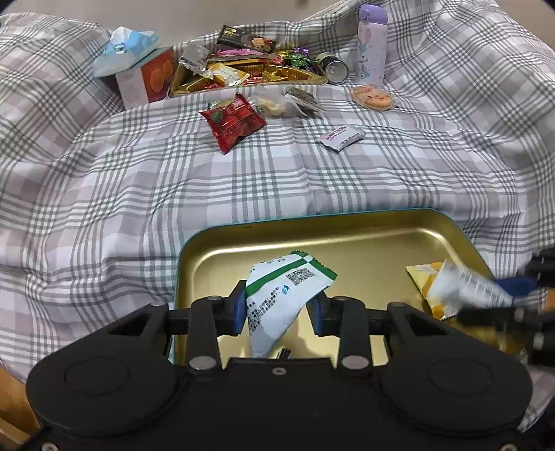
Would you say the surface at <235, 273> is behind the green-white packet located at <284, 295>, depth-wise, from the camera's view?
Yes.
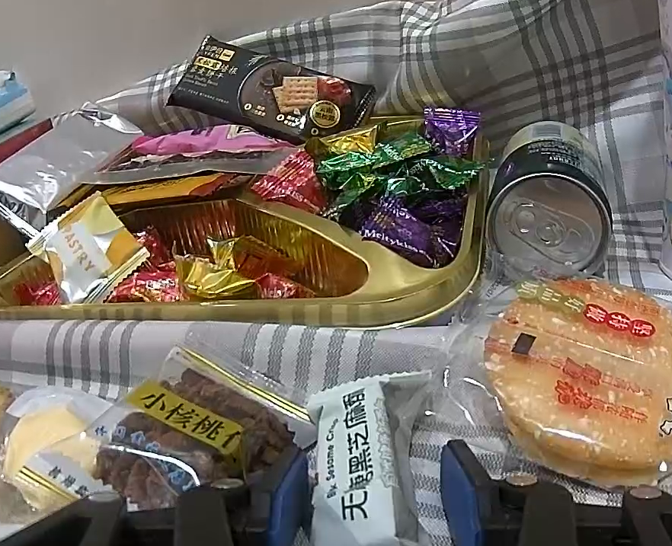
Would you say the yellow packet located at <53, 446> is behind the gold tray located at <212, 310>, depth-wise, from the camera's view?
No.
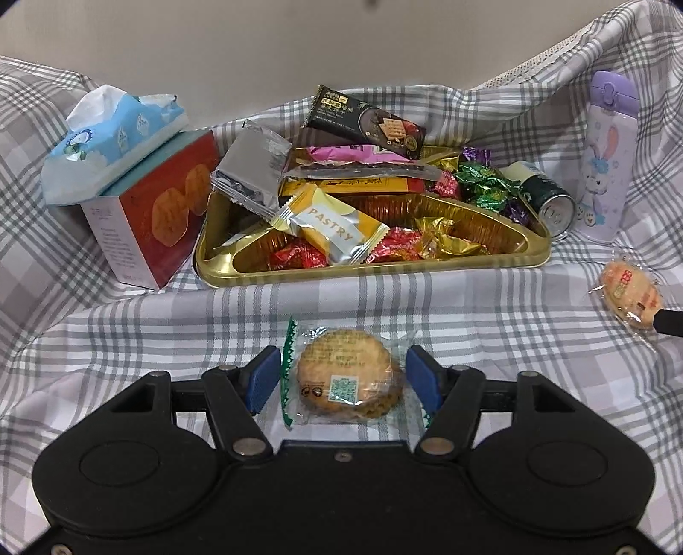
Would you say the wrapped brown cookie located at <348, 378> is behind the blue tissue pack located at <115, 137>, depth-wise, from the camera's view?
No.
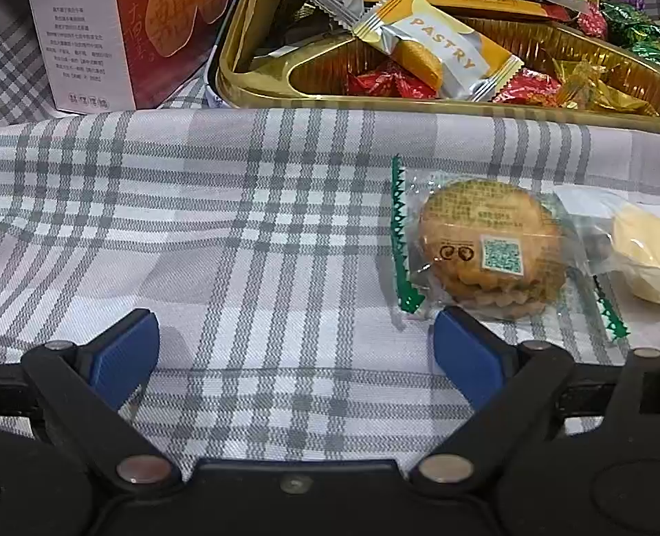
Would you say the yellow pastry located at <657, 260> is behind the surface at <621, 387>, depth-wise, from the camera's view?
Yes.
